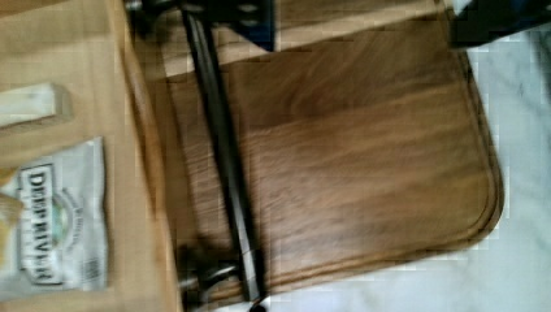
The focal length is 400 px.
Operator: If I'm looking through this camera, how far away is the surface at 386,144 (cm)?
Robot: approx. 38.1 cm
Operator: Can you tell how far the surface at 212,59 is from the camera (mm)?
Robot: approx. 327 mm
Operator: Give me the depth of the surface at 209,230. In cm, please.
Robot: approx. 37.4 cm
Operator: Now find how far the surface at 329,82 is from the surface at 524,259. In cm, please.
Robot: approx. 24.8 cm
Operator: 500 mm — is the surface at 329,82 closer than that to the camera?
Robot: yes
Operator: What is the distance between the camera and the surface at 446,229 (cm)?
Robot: approx. 37.0 cm
